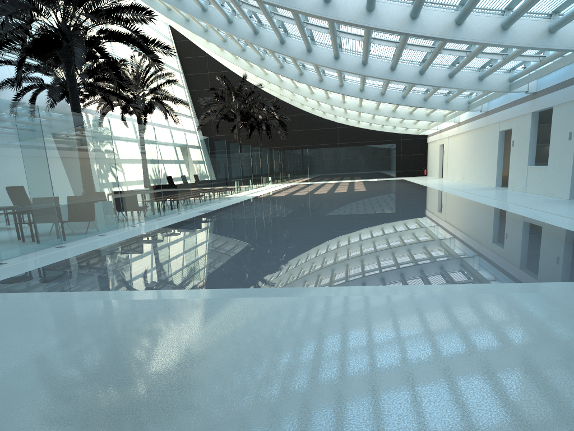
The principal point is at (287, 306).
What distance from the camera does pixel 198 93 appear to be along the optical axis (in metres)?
41.0

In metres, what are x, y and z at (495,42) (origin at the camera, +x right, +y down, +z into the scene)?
(4.46, -5.64, 10.44)

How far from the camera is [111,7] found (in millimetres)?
11970

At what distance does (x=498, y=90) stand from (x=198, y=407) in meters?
17.1

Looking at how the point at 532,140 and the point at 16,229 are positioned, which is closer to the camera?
the point at 16,229

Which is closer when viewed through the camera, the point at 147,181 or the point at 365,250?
the point at 365,250

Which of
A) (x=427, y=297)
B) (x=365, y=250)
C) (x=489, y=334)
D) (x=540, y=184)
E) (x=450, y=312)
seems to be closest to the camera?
(x=489, y=334)

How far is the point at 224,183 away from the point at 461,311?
64.5ft

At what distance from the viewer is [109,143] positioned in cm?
1198

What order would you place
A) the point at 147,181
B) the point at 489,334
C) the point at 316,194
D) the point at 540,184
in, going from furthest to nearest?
the point at 316,194 > the point at 540,184 > the point at 147,181 > the point at 489,334

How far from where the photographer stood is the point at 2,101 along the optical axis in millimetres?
8344

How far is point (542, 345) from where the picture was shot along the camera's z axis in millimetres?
3346

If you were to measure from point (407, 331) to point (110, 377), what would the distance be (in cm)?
218

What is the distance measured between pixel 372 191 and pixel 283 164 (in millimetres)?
18139

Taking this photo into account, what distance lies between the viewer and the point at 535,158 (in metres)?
18.2

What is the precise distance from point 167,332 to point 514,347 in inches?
104

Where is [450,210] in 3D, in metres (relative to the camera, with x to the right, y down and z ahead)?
(4.36, -2.56, 13.00)

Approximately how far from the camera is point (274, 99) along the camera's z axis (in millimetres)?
37016

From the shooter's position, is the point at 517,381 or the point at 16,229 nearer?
the point at 517,381

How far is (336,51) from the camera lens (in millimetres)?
15303

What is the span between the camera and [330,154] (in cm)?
3972

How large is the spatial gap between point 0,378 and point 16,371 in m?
0.12

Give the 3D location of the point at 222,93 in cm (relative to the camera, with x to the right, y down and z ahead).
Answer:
(-384, -1274, 2924)
